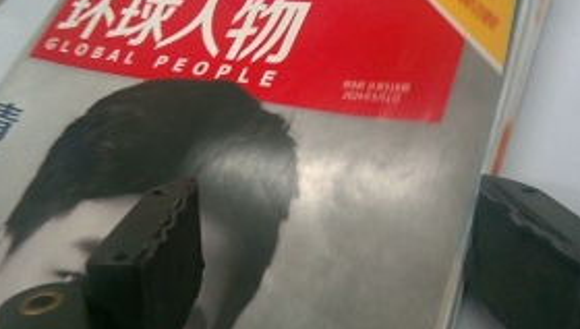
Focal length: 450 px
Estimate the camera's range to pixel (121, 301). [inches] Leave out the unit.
2.7

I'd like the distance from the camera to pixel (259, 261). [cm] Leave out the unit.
11.9

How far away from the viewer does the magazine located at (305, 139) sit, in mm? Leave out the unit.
127

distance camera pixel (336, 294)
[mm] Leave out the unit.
112

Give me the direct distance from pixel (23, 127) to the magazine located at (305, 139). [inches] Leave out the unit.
5.3

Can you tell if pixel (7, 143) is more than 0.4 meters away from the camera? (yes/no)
No.

